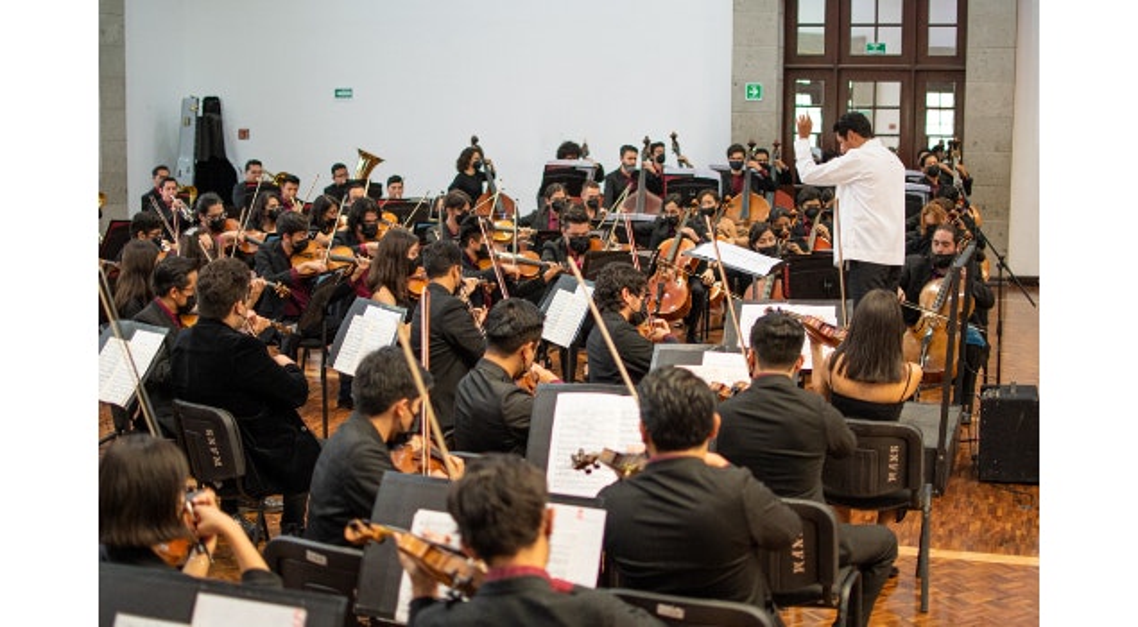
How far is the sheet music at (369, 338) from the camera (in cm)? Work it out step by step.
Edges: (376, 301), (350, 376)
Real span ~ 32.7 cm
Apparent span = sqrt((376 - 350)**2 + (376 - 301)**2) = 79 px
Focal length ~ 1420 px
Depth = focal length * real span / apparent span = 1420 * 32.7 / 79 = 587.8 cm
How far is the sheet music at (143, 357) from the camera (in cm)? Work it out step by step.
Edges: (127, 320), (127, 408)
Real span ~ 32.5 cm
Apparent span = 408 - 320 = 88 px
Depth = focal length * real span / apparent span = 1420 * 32.5 / 88 = 524.4 cm
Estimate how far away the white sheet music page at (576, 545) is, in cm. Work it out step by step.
Edges: (576, 504), (576, 584)
Real span ~ 18.9 cm
Apparent span = 584 - 504 = 80 px
Depth = focal length * real span / apparent span = 1420 * 18.9 / 80 = 335.5 cm
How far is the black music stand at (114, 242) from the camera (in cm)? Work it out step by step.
Edges: (125, 219), (105, 260)
Real span ~ 31.1 cm
Apparent span = sqrt((125 - 105)**2 + (260 - 219)**2) = 46 px
Depth = focal length * real span / apparent span = 1420 * 31.1 / 46 = 960.0 cm
